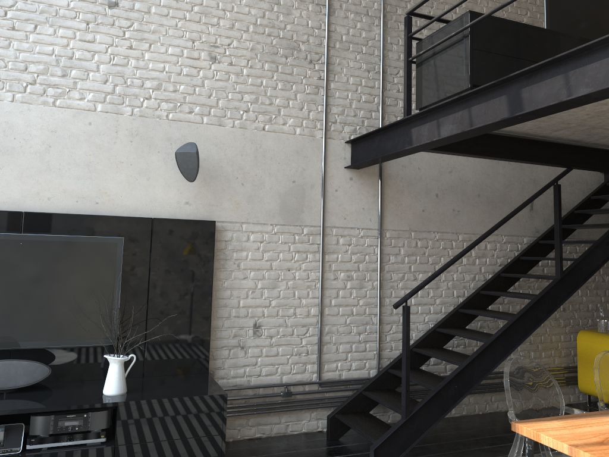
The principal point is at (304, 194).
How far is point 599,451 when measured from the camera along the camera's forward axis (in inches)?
83.5

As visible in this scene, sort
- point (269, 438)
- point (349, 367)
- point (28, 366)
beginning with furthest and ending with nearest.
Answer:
1. point (349, 367)
2. point (269, 438)
3. point (28, 366)

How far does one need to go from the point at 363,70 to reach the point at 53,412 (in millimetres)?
3652

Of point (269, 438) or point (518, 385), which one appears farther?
point (269, 438)

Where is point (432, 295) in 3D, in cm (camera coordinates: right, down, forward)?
(120, 95, 497)

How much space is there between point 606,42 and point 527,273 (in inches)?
138

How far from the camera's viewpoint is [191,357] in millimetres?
3998

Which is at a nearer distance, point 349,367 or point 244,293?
point 244,293

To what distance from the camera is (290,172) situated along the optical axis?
14.9 ft

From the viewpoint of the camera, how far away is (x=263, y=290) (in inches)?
172

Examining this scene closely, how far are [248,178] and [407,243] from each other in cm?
164

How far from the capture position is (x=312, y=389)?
4.43 metres

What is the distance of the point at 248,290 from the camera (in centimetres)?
431

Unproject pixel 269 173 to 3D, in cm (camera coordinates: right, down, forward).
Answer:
(-30, -18, 446)

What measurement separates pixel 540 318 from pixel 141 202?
3.30 m

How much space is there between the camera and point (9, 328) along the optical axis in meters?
3.51

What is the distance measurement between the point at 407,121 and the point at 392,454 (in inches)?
93.2

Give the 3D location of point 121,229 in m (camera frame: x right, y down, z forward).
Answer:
(-1.36, 0.26, 3.89)

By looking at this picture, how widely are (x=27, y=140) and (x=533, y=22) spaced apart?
5.15 metres

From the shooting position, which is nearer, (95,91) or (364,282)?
(95,91)

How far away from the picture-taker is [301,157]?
4591mm

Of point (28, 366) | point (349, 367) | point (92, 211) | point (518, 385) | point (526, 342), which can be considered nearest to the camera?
point (518, 385)

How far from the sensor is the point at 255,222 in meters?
4.38
